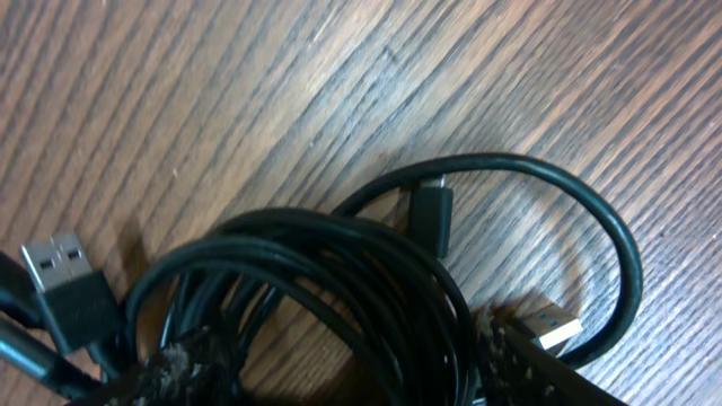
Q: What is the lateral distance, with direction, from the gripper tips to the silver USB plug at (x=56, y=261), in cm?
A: My estimate is 7.8 cm left.
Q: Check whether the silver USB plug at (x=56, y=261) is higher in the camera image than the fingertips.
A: Yes.
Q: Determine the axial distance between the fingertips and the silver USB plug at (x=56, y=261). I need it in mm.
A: Close to 6 mm.
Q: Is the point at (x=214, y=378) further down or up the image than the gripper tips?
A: The point at (x=214, y=378) is further down in the image.
